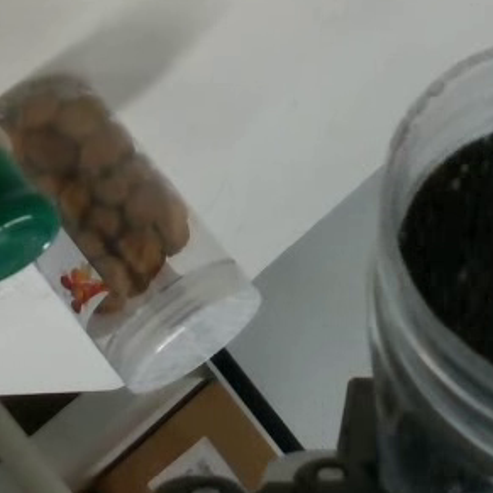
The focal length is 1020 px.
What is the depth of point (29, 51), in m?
0.40
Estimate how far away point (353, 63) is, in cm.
61.0
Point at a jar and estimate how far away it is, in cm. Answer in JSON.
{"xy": [144, 275], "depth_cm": 39.3}
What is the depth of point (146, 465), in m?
1.38
